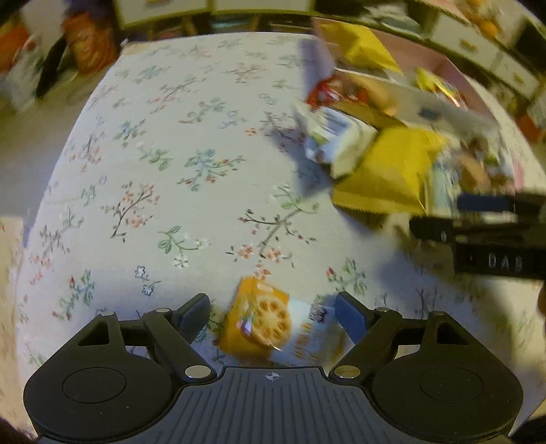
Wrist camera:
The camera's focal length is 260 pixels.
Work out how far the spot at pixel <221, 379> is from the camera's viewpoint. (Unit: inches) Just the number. 2.3
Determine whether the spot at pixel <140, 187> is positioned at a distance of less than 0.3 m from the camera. Yes
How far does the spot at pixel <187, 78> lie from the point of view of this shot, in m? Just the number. 0.259
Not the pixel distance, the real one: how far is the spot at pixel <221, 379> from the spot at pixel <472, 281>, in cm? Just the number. 21.6
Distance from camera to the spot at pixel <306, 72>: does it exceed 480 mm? No
